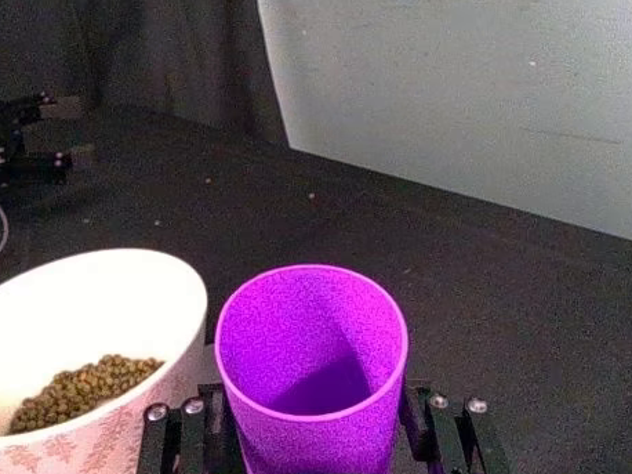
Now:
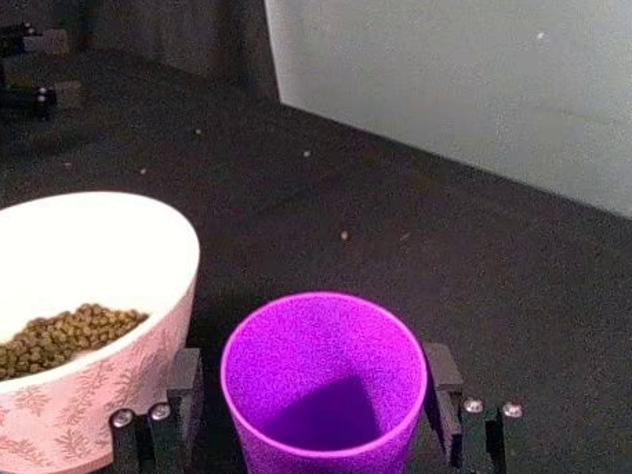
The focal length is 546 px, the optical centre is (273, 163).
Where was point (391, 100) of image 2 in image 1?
[395, 134]
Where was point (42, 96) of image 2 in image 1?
[58, 160]
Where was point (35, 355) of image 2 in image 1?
[62, 407]
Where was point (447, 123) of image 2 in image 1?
[452, 153]
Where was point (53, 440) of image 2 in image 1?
out of view
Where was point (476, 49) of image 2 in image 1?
[473, 80]
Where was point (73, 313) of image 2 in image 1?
[96, 364]
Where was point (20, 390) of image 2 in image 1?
[49, 438]
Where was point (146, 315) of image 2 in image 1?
[162, 362]
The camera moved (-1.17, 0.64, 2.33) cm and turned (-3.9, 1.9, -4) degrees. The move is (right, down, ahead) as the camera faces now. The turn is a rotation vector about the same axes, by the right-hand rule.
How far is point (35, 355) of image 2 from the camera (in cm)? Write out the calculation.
Same point in image 1: (62, 407)
Lens distortion: small
Corrected for the turn = (62, 407) rotated by (3.9, -1.9, 4) degrees = (32, 351)
Parallax in y = 351 − 355 = -4 px, too small to triangulate
Depth by eye ≈ 26.1 cm
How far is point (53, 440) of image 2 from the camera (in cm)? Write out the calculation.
Same point in image 1: out of view, so can't triangulate
Depth by eye ≈ 19.5 cm
